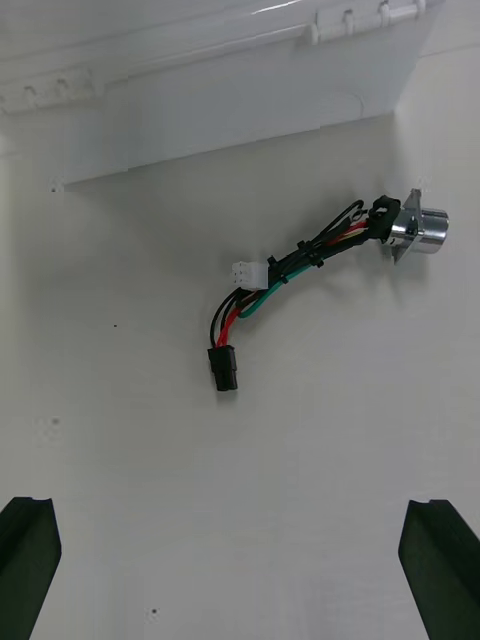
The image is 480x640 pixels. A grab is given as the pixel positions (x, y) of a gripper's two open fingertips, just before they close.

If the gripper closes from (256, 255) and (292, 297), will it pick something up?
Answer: Yes

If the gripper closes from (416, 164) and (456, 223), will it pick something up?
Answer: No

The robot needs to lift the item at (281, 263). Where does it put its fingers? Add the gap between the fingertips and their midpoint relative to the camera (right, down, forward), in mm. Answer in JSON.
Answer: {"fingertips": [[273, 239], [313, 292]], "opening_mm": 42, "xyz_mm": [36, -34, 243]}

